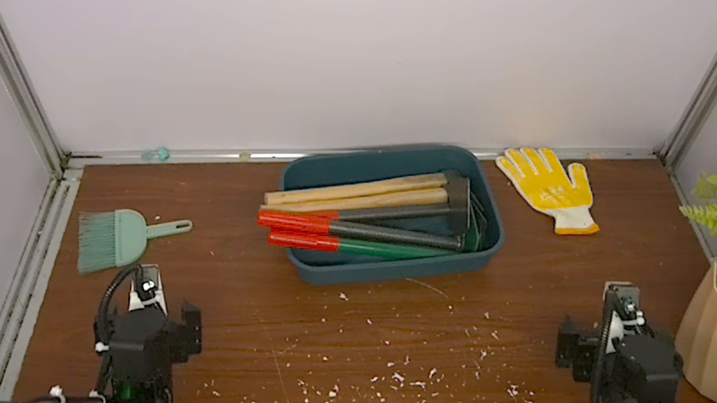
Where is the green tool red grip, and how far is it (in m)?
(291, 242), 0.995 m
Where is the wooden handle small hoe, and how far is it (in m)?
(456, 192), 1.135 m
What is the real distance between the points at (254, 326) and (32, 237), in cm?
48.3
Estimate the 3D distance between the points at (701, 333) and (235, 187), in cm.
78.1
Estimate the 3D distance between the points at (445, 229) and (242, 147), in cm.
44.2
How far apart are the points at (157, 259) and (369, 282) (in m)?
0.366
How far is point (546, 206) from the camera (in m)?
1.162
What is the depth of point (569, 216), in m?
1.128
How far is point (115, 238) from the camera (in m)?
1.122
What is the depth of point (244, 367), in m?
0.958
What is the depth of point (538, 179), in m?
1.201
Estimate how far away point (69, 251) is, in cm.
110.6
